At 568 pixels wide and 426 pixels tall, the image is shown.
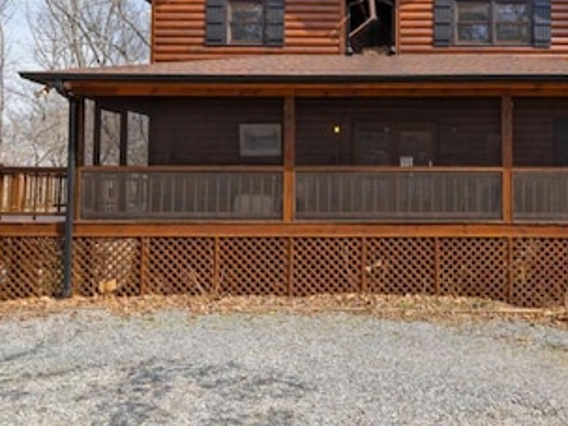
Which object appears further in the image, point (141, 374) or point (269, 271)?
point (269, 271)

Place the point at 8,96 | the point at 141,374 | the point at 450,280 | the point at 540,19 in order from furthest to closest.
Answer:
the point at 8,96 → the point at 540,19 → the point at 450,280 → the point at 141,374

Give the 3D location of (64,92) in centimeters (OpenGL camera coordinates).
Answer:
(-353, 201, -1089)

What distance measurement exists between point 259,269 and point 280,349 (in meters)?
3.26

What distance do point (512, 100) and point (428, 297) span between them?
398 centimetres

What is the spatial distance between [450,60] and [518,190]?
3165mm

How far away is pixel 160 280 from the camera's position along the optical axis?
10886 mm

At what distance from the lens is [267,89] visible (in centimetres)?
1048

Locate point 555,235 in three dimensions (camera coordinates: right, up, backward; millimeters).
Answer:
(4405, -383, -9518)

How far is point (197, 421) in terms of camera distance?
5222 mm

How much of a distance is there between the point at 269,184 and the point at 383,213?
2.14 m

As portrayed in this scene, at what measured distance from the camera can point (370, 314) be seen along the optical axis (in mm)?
9218

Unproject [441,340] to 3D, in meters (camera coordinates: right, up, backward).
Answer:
(2.00, -1.61, -7.74)

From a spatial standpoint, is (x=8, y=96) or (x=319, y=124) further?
(x=8, y=96)

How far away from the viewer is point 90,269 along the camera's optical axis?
36.2 ft

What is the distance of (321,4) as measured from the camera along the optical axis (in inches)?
504

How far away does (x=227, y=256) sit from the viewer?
10.6m

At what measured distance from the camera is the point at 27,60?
103ft

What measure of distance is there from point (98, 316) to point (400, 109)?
6956 mm

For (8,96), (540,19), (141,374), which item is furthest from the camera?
(8,96)

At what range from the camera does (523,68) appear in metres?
10.2

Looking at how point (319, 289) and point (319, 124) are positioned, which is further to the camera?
point (319, 124)

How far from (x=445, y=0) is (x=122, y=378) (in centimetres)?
973
